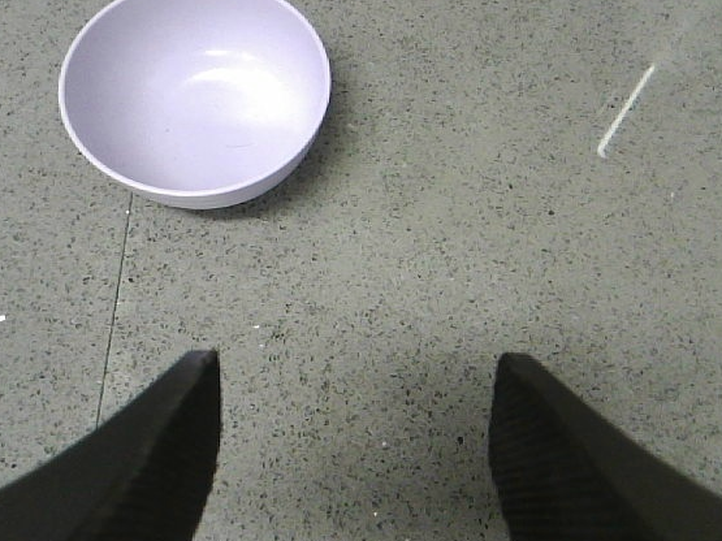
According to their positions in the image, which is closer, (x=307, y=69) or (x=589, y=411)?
(x=589, y=411)

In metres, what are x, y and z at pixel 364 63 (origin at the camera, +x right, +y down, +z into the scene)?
(0.002, -0.130, 0.399)

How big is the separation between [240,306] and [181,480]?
9.64 inches

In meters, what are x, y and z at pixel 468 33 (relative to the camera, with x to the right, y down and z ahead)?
(0.070, -0.154, 0.412)

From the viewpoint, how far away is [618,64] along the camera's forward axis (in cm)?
40.9

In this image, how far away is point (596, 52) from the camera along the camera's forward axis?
41.1 cm

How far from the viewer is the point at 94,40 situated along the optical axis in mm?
336

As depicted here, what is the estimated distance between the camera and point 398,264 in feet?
1.15

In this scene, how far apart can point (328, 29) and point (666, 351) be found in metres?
0.27

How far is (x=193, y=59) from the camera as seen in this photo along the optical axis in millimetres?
366

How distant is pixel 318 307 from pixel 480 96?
0.552 feet

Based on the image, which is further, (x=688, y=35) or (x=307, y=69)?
(x=688, y=35)

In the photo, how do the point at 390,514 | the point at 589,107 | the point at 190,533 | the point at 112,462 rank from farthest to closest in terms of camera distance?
the point at 589,107 > the point at 390,514 > the point at 190,533 > the point at 112,462

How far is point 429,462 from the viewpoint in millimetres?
315

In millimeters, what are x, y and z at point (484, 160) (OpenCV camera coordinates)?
(73, -65, 378)

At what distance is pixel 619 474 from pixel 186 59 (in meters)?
0.35

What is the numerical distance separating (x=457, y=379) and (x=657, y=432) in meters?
0.10

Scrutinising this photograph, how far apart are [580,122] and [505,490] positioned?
324 millimetres

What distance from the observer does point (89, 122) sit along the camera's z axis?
329 millimetres

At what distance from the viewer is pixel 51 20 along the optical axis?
1.309 ft

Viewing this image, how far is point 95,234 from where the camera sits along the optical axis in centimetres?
34.8

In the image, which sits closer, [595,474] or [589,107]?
[595,474]

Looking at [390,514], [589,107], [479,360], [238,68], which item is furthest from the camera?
[589,107]
